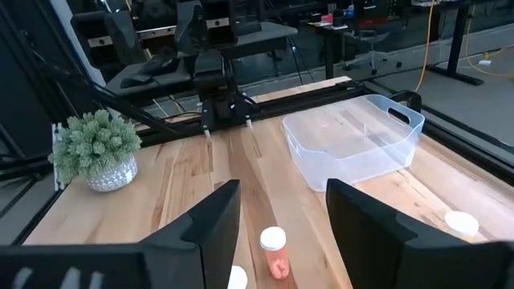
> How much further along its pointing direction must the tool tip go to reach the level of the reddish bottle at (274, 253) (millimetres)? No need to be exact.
The reddish bottle at (274, 253) is 100 millimetres ahead.
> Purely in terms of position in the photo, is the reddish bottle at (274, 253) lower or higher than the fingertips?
In the photo, the reddish bottle at (274, 253) appears lower than the fingertips.
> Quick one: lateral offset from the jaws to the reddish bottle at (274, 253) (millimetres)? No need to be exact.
About 1 millimetre to the left, I think.
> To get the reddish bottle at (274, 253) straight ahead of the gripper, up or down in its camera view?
I'd say down.
